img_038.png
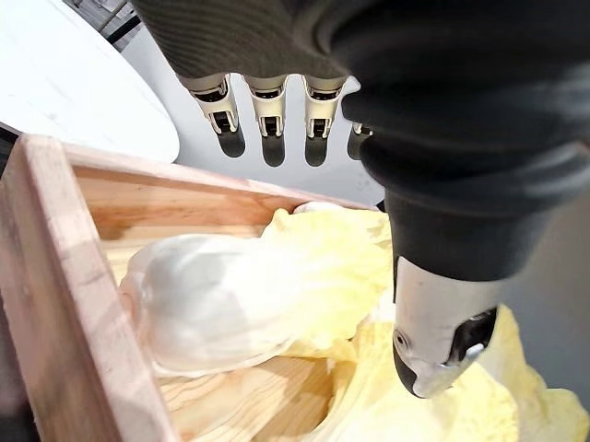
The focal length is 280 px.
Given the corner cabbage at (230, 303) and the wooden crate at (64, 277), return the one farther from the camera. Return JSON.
{"value": "corner cabbage"}

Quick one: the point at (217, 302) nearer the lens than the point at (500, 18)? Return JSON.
{"value": false}

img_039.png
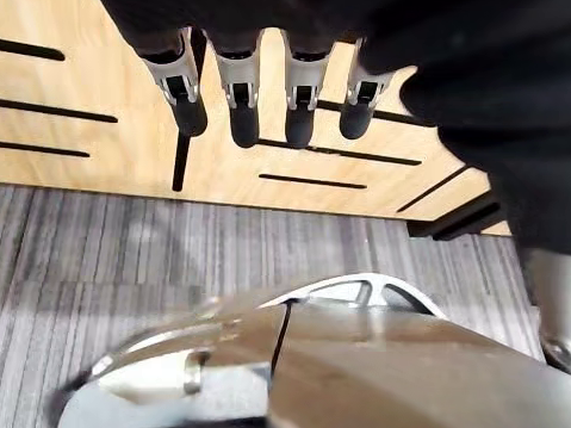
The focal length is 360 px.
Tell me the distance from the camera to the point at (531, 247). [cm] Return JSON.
{"value_cm": 12.6}

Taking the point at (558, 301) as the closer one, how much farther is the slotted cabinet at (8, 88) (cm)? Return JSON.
{"value_cm": 36.3}

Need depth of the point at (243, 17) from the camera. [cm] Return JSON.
{"value_cm": 7.8}

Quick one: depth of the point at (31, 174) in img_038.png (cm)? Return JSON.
{"value_cm": 10.5}

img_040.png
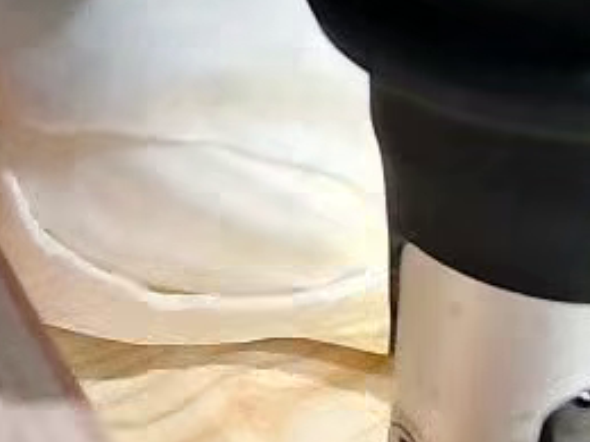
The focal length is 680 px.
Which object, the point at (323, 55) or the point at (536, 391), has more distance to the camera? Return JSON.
{"value": "point at (323, 55)"}

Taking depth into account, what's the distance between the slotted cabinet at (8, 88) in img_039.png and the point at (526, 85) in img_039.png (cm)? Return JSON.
{"value_cm": 61.5}

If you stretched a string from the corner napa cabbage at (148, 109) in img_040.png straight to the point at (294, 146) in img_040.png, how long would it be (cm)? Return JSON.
{"value_cm": 2.4}

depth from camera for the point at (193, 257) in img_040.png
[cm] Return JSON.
{"value_cm": 10.7}

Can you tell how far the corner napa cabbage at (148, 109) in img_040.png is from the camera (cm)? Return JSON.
{"value_cm": 9.5}

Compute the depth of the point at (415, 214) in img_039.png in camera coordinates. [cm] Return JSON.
{"value_cm": 95.2}

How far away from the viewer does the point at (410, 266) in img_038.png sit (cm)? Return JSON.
{"value_cm": 8.4}

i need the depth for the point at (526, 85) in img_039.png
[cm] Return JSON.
{"value_cm": 8.1}

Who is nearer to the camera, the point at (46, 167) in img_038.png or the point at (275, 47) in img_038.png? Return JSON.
{"value": "point at (275, 47) in img_038.png"}

